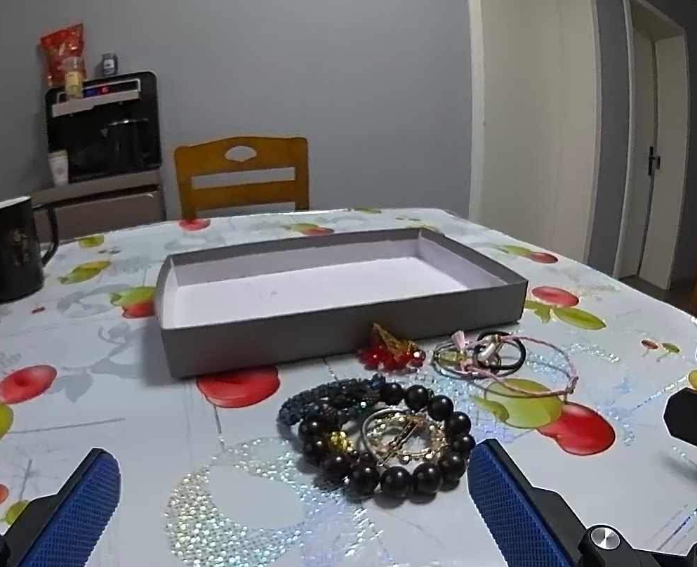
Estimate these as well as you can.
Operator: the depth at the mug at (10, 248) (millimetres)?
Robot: 384 mm
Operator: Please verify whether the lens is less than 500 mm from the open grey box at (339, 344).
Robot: yep
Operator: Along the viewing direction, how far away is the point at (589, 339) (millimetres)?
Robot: 331 mm
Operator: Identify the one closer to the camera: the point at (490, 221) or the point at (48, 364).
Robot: the point at (48, 364)
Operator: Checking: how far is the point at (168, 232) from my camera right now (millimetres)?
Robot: 652 mm
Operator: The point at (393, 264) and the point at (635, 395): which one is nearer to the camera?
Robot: the point at (635, 395)
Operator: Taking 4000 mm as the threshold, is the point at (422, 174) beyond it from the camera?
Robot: nope
